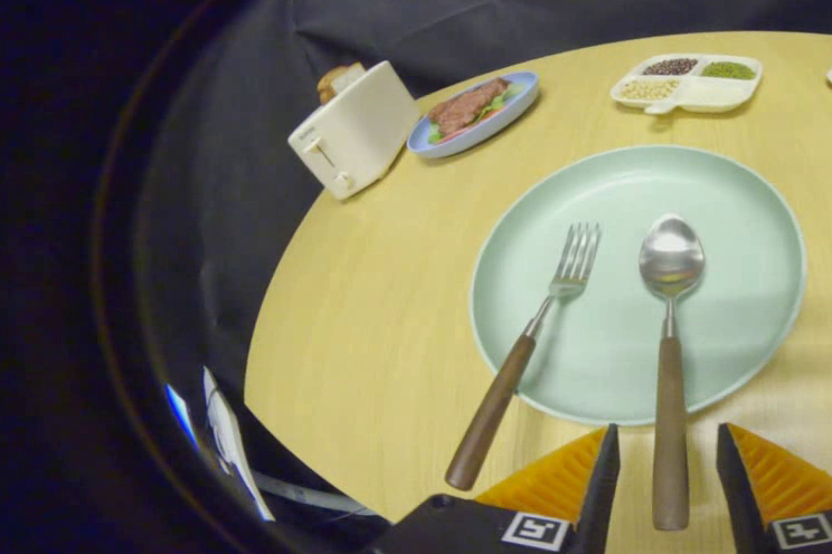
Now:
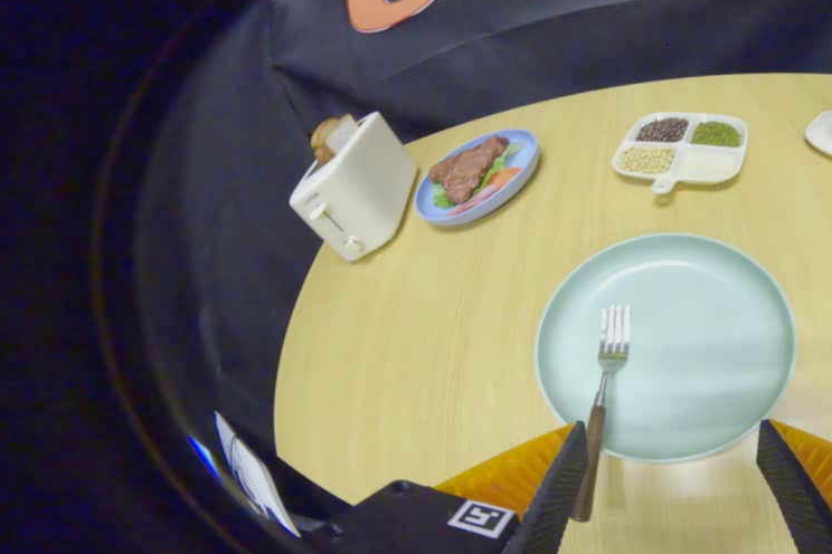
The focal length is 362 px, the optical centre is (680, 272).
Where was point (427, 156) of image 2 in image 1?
[432, 103]
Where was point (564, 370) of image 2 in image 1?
[509, 295]
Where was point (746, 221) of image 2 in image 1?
[754, 147]
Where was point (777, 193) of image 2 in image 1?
[793, 124]
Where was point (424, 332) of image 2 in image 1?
[386, 261]
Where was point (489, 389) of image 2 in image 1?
[430, 319]
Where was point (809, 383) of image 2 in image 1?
[821, 331]
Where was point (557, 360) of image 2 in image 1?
[500, 283]
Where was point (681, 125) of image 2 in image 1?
[690, 63]
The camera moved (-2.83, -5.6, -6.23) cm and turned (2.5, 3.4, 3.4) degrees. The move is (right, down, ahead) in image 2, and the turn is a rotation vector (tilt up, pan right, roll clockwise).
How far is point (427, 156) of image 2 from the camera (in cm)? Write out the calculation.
In image 1: (432, 103)
Lens distortion: too large to triangulate
Estimated depth ≈ 54.0 cm
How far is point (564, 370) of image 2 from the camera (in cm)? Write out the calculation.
In image 1: (509, 295)
Lens distortion: too large to triangulate
Estimated depth ≈ 26.6 cm
